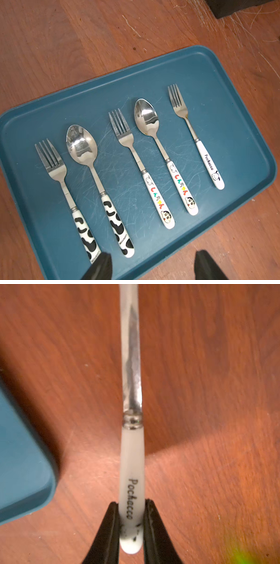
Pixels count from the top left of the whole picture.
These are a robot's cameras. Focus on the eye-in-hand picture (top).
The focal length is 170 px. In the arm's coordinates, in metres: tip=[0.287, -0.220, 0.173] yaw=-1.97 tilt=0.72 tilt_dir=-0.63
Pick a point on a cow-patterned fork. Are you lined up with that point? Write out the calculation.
Cow-patterned fork: at (60, 178)
Spot straight below the gripper: (134, 220)
Gap right in the picture ≈ -0.101 m
Gap up in the picture ≈ 0.053 m
Picture right, in the arm's axes = (cos(yaw), sin(yaw)) = (cos(-1.97), sin(-1.97)) = (-0.389, -0.921)
Picture up, in the arm's axes = (-sin(yaw), cos(yaw)) = (0.921, -0.389)
Move = gap right × picture right + gap up × picture up = -0.101 × (-0.389, -0.921) + 0.053 × (0.921, -0.389) = (0.088, 0.072) m
New position = tip + move = (0.287, -0.220) + (0.088, 0.072) = (0.375, -0.148) m
Distance to move = √(0.088² + 0.072²) = 0.114 m
Lined up (within 0.02 m)? 0.114 ≥ 0.02, so no
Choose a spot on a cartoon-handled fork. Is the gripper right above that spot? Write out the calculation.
Cartoon-handled fork: at (141, 170)
Spot straight below the gripper: (134, 220)
Gap right in the picture ≈ 0.008 m
Gap up in the picture ≈ 0.065 m
Picture right, in the arm's axes = (cos(yaw), sin(yaw)) = (cos(-1.97), sin(-1.97)) = (-0.389, -0.921)
Picture up, in the arm's axes = (-sin(yaw), cos(yaw)) = (0.921, -0.389)
Move = gap right × picture right + gap up × picture up = 0.008 × (-0.389, -0.921) + 0.065 × (0.921, -0.389) = (0.057, -0.033) m
New position = tip + move = (0.287, -0.220) + (0.057, -0.033) = (0.344, -0.253) m
Distance to move = √(0.057² + (-0.033)²) = 0.066 m
Lined up (within 0.02 m)? 0.066 ≥ 0.02, so no
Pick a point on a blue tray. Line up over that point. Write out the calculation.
Blue tray: at (233, 105)
Spot straight below the gripper: (134, 220)
Gap right in the picture ≈ 0.175 m
Gap up in the picture ≈ 0.181 m
Picture right, in the arm's axes = (cos(yaw), sin(yaw)) = (cos(-1.97), sin(-1.97)) = (-0.389, -0.921)
Picture up, in the arm's axes = (-sin(yaw), cos(yaw)) = (0.921, -0.389)
Move = gap right × picture right + gap up × picture up = 0.175 × (-0.389, -0.921) + 0.181 × (0.921, -0.389) = (0.099, -0.232) m
New position = tip + move = (0.287, -0.220) + (0.099, -0.232) = (0.386, -0.452) m
Distance to move = √(0.099² + (-0.232)²) = 0.252 m
Already lined up (within 0.02 m)? 0.252 ≥ 0.02, so no
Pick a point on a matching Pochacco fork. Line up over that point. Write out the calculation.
Matching Pochacco fork: at (202, 148)
Spot straight below the gripper: (134, 220)
Gap right in the picture ≈ 0.106 m
Gap up in the picture ≈ 0.099 m
Picture right, in the arm's axes = (cos(yaw), sin(yaw)) = (cos(-1.97), sin(-1.97)) = (-0.389, -0.921)
Picture up, in the arm's axes = (-sin(yaw), cos(yaw)) = (0.921, -0.389)
Move = gap right × picture right + gap up × picture up = 0.106 × (-0.389, -0.921) + 0.099 × (0.921, -0.389) = (0.050, -0.136) m
New position = tip + move = (0.287, -0.220) + (0.050, -0.136) = (0.337, -0.356) m
Distance to move = √(0.050² + (-0.136)²) = 0.145 m
Already lined up (within 0.02 m)? 0.145 ≥ 0.02, so no
